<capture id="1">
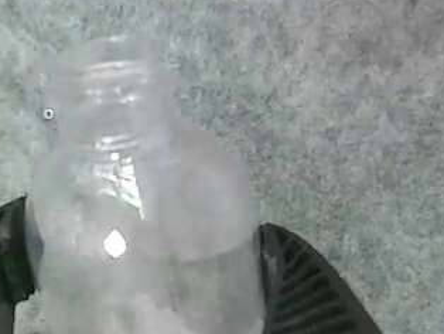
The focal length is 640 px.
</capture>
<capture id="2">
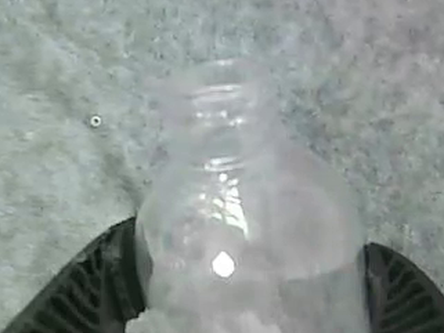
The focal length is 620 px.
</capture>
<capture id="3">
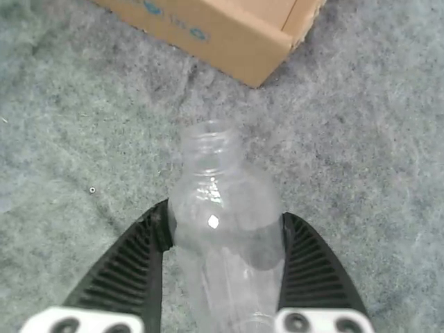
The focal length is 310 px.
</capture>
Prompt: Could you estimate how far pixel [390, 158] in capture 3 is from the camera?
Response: 19.3 centimeters.

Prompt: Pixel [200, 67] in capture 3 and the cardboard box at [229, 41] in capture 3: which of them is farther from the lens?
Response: Pixel [200, 67] in capture 3.

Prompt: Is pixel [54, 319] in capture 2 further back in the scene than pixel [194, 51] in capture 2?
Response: No.

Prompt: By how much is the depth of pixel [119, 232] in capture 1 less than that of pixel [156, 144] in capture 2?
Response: 4.2 centimeters.

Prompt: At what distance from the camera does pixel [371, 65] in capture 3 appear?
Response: 19.9 centimeters.

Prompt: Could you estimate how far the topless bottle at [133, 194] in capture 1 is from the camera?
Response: 13.1 centimeters.

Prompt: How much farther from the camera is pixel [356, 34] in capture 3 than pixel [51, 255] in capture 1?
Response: 7.2 centimeters.

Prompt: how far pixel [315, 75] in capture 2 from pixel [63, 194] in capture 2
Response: 7.6 centimeters.

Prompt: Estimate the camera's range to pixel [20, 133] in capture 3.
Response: 15.7 centimeters.

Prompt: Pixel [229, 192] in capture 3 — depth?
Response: 13.2 centimeters.

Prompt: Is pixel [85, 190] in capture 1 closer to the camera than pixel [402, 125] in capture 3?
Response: Yes.

